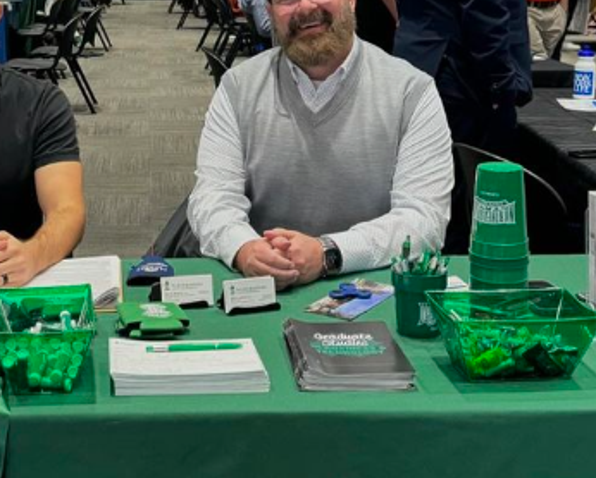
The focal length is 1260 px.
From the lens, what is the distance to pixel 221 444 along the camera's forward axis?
60.4 inches

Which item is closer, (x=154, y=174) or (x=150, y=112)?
(x=154, y=174)

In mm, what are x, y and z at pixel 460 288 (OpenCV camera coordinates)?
(253, 78, 2007)

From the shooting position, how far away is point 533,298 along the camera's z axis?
1.77 metres

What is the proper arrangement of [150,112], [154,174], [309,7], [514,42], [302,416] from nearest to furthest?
[302,416], [309,7], [514,42], [154,174], [150,112]

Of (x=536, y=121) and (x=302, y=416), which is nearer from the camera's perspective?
(x=302, y=416)

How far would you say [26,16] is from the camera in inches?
410

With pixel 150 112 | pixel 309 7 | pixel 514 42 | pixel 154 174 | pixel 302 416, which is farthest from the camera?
pixel 150 112

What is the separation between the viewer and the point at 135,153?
739 centimetres

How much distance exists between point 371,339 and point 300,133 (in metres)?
0.92

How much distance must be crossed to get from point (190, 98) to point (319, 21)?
7.18 meters

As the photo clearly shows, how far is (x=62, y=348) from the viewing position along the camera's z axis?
1.57 m

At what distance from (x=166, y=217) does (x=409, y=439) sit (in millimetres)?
4304

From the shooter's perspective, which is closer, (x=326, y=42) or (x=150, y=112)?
(x=326, y=42)

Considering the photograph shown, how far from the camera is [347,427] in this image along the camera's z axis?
1550mm

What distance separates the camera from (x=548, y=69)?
5322 millimetres

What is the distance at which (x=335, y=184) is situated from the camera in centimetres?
261

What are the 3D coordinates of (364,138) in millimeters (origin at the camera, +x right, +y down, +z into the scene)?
(131, -201, 2576)

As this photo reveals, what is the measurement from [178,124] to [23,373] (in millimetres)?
6943

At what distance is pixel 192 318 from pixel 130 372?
0.35 meters

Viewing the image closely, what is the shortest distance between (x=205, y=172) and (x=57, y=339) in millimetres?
1021

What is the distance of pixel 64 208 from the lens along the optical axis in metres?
2.53

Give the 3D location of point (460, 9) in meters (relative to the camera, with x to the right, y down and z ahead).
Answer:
(0.49, -0.69, 3.93)
